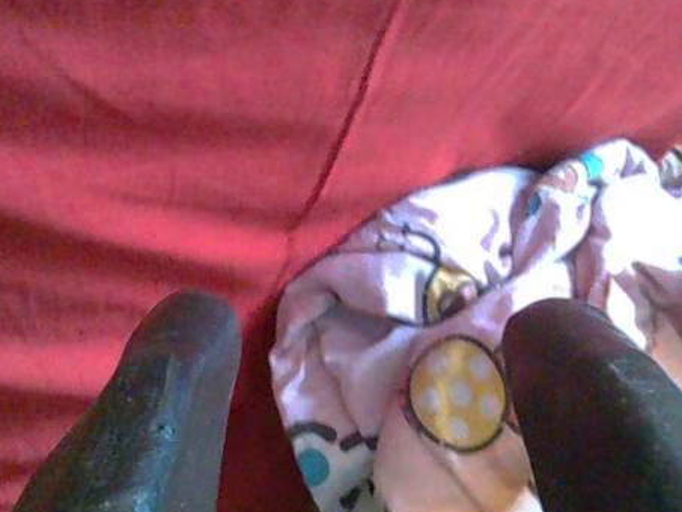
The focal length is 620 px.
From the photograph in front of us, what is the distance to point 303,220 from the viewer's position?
0.339m

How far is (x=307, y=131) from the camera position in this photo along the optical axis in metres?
0.256

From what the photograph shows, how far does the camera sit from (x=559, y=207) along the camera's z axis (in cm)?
46.1

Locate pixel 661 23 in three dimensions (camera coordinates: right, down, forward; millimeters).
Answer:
(205, -148, 396)

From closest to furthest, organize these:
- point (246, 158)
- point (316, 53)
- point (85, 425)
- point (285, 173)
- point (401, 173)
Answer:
point (85, 425), point (316, 53), point (246, 158), point (285, 173), point (401, 173)

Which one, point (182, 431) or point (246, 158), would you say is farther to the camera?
point (246, 158)

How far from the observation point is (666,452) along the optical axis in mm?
61

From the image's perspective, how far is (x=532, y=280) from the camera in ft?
1.316

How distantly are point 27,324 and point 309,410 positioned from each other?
200 millimetres

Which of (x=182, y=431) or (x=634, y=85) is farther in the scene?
(x=634, y=85)

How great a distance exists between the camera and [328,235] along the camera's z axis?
398mm

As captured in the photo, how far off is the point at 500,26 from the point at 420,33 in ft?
0.183

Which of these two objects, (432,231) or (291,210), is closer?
(291,210)

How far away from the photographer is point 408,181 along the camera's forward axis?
410 millimetres

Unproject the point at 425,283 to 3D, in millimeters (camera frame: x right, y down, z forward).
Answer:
(56, 19, 405)

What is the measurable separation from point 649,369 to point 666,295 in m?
0.355

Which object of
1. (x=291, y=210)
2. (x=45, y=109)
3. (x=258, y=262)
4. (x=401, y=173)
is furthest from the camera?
(x=401, y=173)

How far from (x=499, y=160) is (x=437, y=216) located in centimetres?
9.5

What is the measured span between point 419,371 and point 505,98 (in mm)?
173

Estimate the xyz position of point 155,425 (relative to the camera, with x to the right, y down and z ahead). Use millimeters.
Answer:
(-20, 18, 63)

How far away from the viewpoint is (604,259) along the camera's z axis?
41.0cm

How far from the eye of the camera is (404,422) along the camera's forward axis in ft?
1.182

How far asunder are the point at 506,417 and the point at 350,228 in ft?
0.525
